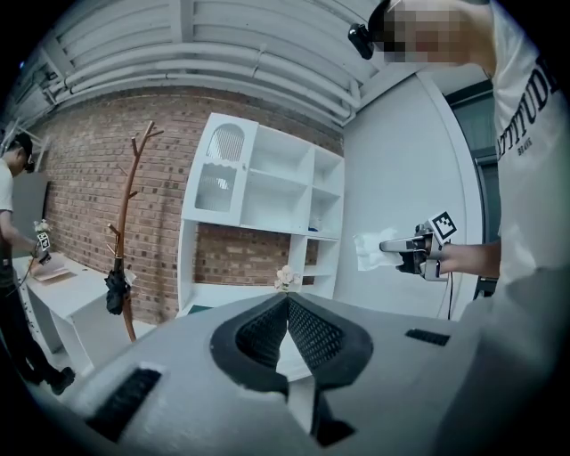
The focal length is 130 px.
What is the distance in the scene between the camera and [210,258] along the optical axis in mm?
896

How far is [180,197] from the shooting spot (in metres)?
0.818

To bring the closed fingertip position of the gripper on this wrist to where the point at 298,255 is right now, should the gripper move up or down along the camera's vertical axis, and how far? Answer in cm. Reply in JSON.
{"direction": "down", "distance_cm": 13.4}

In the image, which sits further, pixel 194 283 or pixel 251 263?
pixel 251 263

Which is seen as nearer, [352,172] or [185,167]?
[185,167]

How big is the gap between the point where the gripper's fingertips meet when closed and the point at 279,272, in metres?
0.717

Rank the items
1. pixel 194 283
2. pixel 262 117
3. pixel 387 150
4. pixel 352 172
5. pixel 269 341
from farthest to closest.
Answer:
pixel 352 172
pixel 262 117
pixel 387 150
pixel 194 283
pixel 269 341

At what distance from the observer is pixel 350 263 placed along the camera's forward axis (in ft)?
3.923

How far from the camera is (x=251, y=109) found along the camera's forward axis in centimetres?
100.2

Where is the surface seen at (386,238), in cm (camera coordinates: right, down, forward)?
(25.1, 2.7, 28.7)

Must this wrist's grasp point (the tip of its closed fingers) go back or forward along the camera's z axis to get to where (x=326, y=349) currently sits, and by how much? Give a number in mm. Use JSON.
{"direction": "back", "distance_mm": 51}

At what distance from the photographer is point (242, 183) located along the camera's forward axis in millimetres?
673

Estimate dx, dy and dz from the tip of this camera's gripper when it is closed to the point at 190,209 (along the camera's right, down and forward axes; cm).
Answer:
(-47.4, -14.0, 46.9)

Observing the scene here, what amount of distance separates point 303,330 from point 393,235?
333 millimetres

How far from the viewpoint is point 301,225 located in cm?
86.4

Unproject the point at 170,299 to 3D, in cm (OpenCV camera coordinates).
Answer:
(-86.7, 55.1, 76.2)

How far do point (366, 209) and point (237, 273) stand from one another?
4.023 ft

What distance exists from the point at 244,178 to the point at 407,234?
44.46 inches

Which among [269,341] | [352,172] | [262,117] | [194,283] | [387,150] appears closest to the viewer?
[269,341]

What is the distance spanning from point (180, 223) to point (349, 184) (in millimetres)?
1574

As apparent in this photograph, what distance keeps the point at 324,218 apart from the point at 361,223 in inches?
15.08

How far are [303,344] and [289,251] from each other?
0.950 meters

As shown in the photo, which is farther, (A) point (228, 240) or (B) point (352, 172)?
(B) point (352, 172)

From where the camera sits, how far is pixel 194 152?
2.772 feet

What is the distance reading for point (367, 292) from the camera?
0.972 metres

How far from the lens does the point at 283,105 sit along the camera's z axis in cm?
112.7

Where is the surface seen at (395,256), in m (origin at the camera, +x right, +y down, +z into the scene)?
(0.273, 0.071, 0.273)
